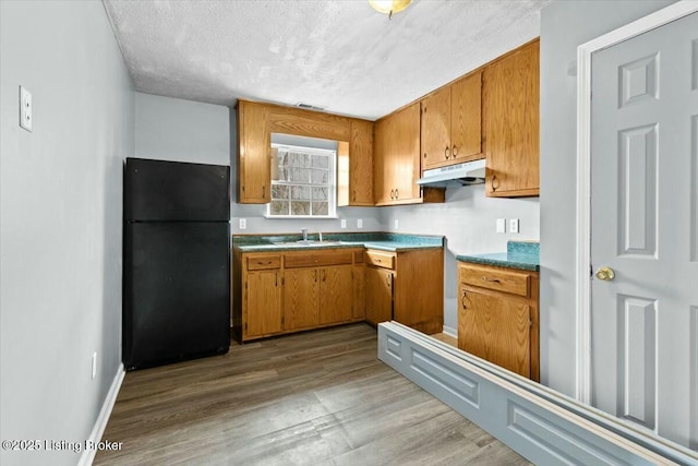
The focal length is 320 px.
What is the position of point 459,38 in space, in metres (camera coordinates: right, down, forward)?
(0.78, -1.36, 2.27)

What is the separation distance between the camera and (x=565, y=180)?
195 cm

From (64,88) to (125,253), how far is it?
5.12ft

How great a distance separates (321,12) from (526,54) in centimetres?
149

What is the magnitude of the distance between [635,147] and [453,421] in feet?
5.74

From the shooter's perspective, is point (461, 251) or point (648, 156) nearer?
point (648, 156)

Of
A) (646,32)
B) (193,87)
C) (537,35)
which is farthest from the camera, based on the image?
(193,87)

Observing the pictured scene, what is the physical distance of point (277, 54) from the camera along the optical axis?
2475 mm

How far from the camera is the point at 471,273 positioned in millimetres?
2445

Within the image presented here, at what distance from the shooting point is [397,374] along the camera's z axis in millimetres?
2455

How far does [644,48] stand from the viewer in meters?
1.60

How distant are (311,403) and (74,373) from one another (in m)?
1.26

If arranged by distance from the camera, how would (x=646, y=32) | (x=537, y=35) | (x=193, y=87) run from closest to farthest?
(x=646, y=32) < (x=537, y=35) < (x=193, y=87)

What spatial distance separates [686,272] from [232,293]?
3.56 metres

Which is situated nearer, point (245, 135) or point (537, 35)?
point (537, 35)

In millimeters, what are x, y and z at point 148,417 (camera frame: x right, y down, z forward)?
(-1195, 1101, 1937)

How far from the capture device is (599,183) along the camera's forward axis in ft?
5.85

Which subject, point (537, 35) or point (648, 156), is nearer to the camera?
point (648, 156)

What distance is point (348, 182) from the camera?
4.03 meters

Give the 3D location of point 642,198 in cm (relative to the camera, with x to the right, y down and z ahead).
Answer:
(146, -17, 162)

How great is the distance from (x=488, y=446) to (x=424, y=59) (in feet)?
8.62

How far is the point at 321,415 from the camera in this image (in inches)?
76.5

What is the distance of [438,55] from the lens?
250 centimetres
